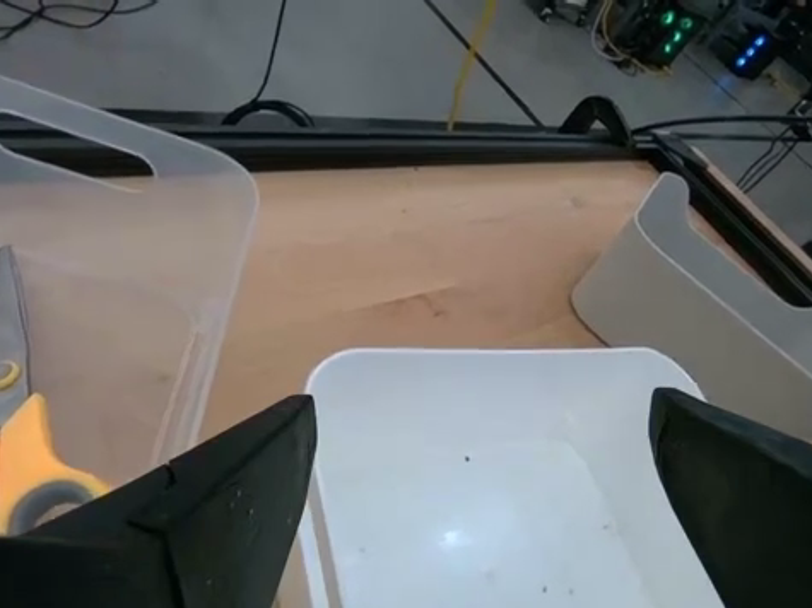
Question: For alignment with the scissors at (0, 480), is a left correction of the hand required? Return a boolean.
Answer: true

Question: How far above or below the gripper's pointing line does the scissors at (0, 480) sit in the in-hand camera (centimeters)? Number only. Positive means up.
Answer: -4.4

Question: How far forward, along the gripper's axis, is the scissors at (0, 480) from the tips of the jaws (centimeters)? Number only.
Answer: 3.6

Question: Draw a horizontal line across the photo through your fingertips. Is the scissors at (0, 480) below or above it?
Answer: below

